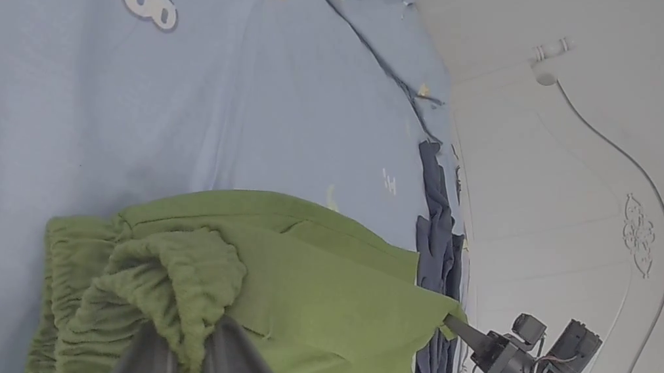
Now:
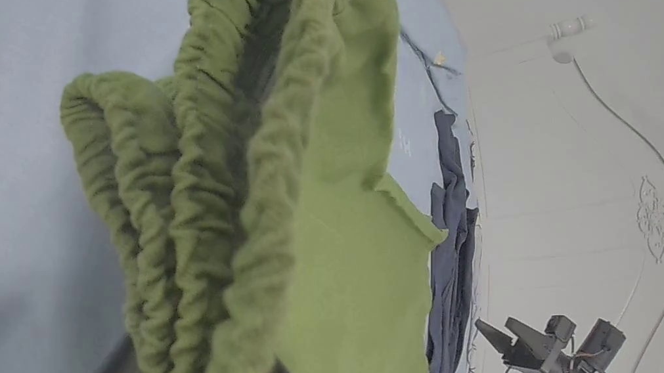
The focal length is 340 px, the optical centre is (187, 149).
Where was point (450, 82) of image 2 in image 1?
[435, 111]
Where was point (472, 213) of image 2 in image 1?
[459, 239]
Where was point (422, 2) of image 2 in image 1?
[406, 36]
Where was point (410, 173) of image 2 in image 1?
[395, 210]
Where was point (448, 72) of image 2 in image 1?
[432, 103]
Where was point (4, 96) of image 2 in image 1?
[4, 196]
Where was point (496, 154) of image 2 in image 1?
[481, 177]
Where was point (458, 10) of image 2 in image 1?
[442, 35]
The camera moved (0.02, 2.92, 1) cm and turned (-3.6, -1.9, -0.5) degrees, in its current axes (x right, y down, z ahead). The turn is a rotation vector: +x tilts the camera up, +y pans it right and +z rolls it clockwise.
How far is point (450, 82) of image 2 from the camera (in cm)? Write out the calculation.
Match in image 1: (435, 111)
Lens distortion: too large to triangulate
Depth by eye ≈ 65.9 cm
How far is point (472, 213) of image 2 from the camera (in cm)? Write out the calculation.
Match in image 1: (459, 239)
Lens distortion: too large to triangulate
Depth by eye ≈ 59.5 cm
